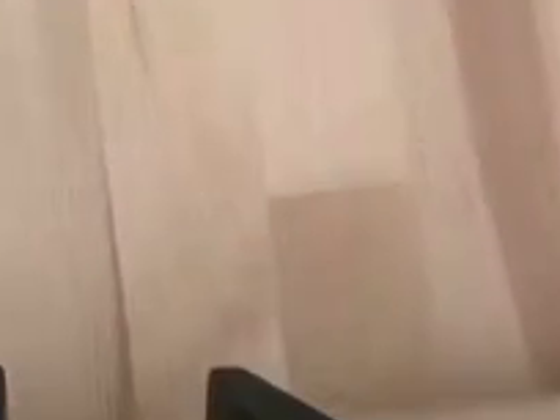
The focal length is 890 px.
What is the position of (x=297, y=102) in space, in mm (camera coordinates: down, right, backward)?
(-32, 4, -283)

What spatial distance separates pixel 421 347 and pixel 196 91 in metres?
0.102

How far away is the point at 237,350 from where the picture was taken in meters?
0.270

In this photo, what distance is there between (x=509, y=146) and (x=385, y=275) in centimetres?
5.6

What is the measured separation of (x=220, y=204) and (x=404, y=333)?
0.222 ft

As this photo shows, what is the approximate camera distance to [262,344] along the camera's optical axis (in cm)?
27.2

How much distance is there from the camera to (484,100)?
0.301 meters

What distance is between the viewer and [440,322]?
29.0 cm

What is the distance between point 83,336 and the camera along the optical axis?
256 mm

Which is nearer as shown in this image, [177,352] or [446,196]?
[177,352]

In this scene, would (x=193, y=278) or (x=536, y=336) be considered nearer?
(x=193, y=278)

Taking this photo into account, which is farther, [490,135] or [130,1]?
[490,135]

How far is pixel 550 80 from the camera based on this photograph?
12.14 inches

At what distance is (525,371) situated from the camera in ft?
0.973

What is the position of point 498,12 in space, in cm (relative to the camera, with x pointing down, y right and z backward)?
(-6.1, 6.4, -30.5)

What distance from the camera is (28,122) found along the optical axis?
0.843ft

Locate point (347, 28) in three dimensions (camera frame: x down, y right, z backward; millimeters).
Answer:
(-55, 18, -290)

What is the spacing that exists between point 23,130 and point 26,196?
2.0cm

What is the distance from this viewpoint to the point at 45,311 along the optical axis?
0.253 metres

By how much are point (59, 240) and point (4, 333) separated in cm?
3.2

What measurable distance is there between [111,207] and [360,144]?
3.10 inches
